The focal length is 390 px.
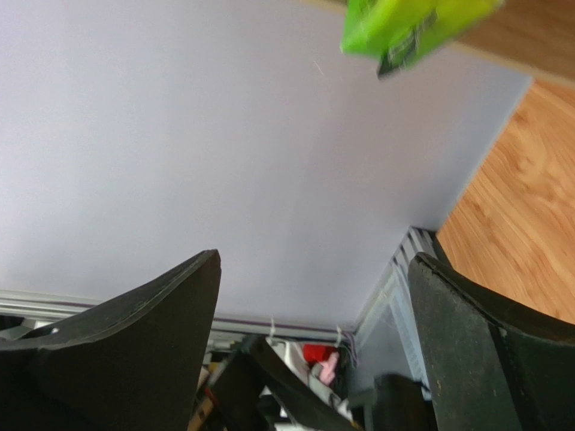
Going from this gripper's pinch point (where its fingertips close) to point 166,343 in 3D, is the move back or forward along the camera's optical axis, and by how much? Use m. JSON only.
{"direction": "back", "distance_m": 0.048}

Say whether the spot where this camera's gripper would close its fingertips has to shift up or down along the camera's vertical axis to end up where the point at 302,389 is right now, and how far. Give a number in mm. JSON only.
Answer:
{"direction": "down", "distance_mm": 132}

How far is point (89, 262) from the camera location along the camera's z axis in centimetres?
65.7

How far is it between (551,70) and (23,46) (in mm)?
541

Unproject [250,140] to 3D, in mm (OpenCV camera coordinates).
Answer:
(-49, -102, 533)

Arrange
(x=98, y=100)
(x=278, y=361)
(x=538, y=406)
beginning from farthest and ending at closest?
(x=98, y=100)
(x=278, y=361)
(x=538, y=406)

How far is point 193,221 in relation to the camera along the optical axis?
61.4 cm

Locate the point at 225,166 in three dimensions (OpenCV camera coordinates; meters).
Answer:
(-0.087, -0.070, 0.557)

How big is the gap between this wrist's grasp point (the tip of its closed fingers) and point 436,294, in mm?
52

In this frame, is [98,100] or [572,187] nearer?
[572,187]

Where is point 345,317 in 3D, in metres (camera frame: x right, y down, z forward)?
(0.120, 0.207, 0.780)

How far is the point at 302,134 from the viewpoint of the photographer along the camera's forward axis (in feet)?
1.738

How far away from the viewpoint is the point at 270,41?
0.454m

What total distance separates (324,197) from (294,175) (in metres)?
0.062

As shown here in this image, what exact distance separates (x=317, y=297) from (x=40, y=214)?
1.560ft

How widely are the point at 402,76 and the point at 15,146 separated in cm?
51.2

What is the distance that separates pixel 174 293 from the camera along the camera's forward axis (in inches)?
4.18

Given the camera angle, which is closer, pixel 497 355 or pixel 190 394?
pixel 497 355

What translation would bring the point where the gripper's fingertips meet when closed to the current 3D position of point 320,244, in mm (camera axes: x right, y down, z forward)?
(48, 33, 506)

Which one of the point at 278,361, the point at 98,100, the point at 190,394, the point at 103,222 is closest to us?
the point at 190,394

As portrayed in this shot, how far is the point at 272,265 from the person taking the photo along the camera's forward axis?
2.229ft

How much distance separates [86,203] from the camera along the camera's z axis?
58.6 cm

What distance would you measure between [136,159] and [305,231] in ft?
0.904

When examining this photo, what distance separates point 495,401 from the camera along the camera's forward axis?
7.4 cm

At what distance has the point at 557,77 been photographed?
1.018 ft

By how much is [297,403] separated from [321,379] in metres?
0.510
